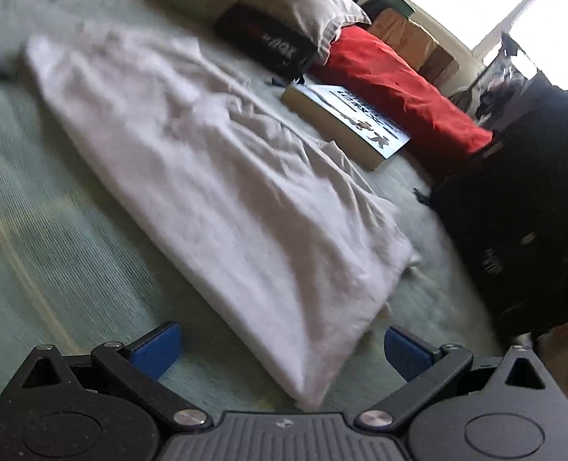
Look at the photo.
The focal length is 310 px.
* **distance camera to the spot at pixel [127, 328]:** 5.0 inches
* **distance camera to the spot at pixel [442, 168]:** 24.9 inches
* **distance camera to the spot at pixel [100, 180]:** 6.7 inches
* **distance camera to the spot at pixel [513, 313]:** 15.0 inches
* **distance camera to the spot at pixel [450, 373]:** 2.8 inches
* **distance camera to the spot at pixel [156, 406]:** 2.3 inches
